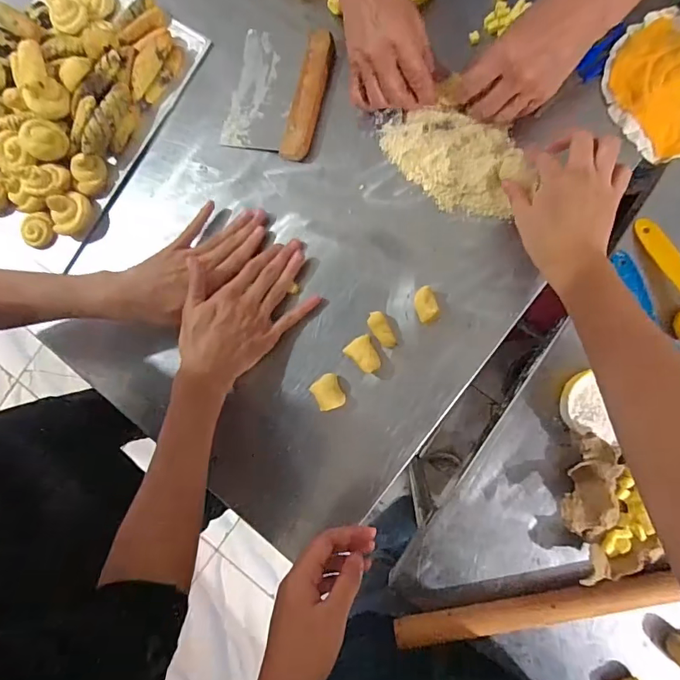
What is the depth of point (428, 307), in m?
0.49
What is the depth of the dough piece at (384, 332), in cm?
50.8
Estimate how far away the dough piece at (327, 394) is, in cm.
50.8
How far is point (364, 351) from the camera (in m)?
0.50
